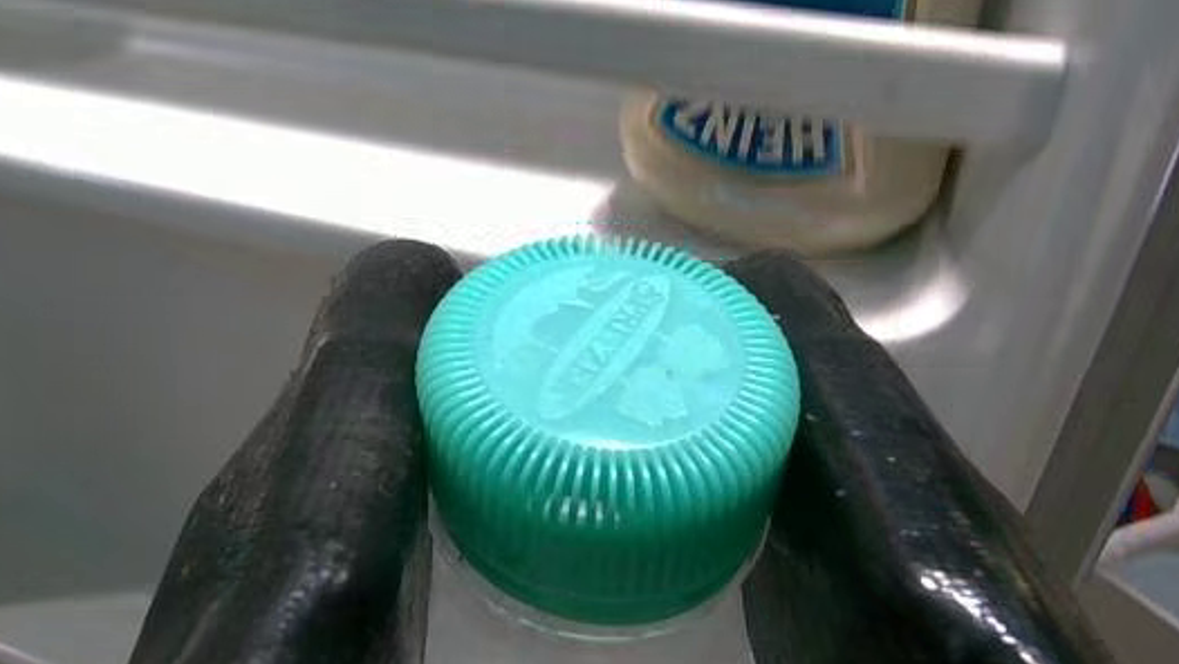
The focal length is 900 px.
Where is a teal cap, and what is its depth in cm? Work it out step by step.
Location: (606, 382)
Endpoints: (607, 241), (607, 624)
Size in pixels = 624 - 241 = 383 px
Physical size: about 3.2 cm
Distance = focal length * physical size / size in pixels = 900 * 3.2 / 383 = 7.5 cm
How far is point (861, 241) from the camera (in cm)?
15.7
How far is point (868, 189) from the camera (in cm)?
15.1
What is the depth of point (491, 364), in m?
0.070
